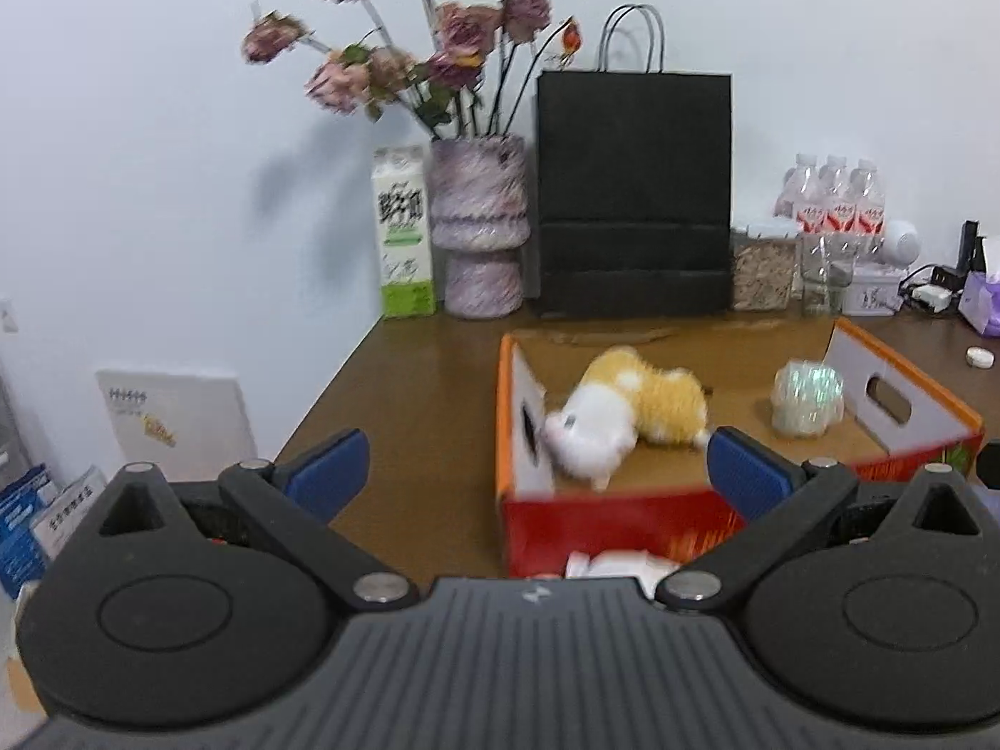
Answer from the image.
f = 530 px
Prompt: In image coordinates, is the plush toy located right or left of the milk carton @ (398, 169)?
A: right
B: left
Response: A

Prompt: If the robot picked up the red cardboard box @ (659, 507), which horizontal direction would it need to carry it to reach the milk carton @ (398, 169)?
A: right
B: left
Response: B

Prompt: Is the milk carton @ (398, 169) narrow enough to fit between fingers with a 3 centimeters opening?
A: No
B: Yes
Response: A

